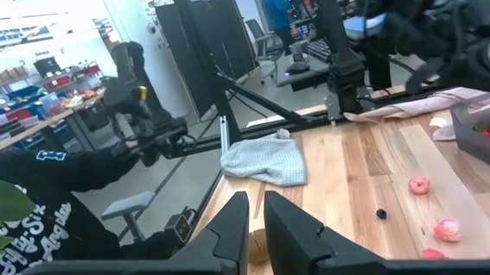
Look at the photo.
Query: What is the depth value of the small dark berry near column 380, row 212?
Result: I'd estimate 45.7 cm.
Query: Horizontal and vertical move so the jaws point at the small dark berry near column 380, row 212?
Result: Slide 23.6 cm to the right and 19.5 cm down.
